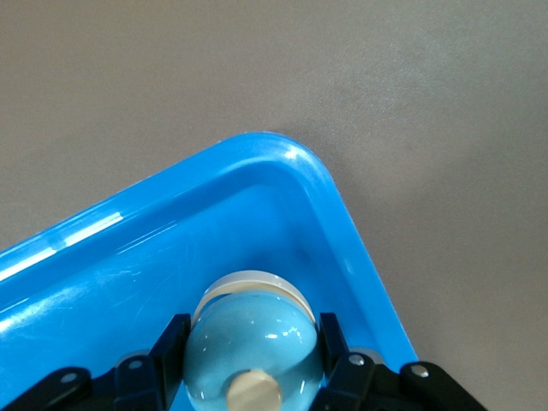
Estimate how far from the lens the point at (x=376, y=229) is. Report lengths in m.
0.186 m
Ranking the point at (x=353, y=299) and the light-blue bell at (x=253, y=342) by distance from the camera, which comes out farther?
the point at (x=353, y=299)
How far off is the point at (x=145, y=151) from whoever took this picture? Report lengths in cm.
18.1 cm
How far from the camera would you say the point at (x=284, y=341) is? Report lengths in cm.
12.3 cm
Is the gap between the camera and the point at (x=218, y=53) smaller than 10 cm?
no
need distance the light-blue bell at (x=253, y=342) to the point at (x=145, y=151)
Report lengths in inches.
4.7 in
